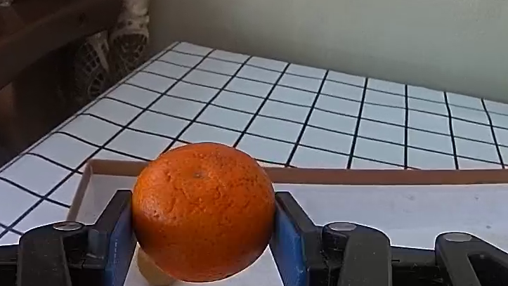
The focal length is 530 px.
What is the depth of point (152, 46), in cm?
73.1
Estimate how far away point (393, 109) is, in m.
0.520
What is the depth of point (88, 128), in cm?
44.2
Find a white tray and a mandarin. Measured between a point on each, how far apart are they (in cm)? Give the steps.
White tray: pixel (451, 210), depth ≈ 32.0 cm
Mandarin: pixel (203, 210), depth ≈ 12.7 cm
Offset across the image ≈ 17.6 cm
Depth offset = 32.0 − 12.7 = 19.3 cm
Straight-line distance = √(offset across the image² + depth offset²) = √(17.6² + 19.3²) = 26.1 cm
